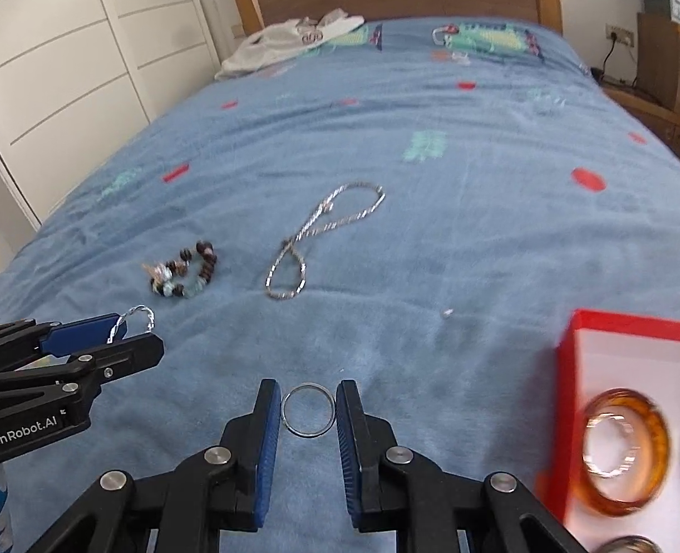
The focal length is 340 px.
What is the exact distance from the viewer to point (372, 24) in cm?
109.4

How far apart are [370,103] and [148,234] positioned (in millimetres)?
402

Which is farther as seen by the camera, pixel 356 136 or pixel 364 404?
pixel 356 136

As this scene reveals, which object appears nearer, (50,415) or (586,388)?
(50,415)

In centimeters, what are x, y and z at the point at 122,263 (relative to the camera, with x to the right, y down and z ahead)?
(-23.4, -1.8, 31.8)

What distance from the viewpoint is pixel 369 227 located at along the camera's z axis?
0.282m

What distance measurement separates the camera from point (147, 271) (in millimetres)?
296

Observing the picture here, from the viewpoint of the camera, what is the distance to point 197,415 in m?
0.186

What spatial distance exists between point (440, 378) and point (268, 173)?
30.1 centimetres

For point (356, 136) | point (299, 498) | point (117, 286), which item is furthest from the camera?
point (356, 136)

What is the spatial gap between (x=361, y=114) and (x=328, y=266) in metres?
0.346

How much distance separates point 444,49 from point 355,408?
46.82 inches

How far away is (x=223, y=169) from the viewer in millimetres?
421

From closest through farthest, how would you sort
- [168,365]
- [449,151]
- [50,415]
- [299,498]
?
[50,415] → [299,498] → [168,365] → [449,151]

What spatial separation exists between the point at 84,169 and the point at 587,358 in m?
1.477

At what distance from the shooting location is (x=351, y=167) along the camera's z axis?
36.4 cm

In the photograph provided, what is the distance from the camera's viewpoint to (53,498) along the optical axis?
5.75 inches

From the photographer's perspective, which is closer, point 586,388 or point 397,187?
point 586,388

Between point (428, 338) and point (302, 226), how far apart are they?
0.150 metres

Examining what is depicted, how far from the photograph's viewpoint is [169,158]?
0.523 m

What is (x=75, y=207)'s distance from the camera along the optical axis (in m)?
0.537

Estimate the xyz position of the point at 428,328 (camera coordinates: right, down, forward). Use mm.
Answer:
(55, 31, 204)

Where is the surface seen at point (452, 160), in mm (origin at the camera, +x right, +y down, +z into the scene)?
(127, -130, 355)
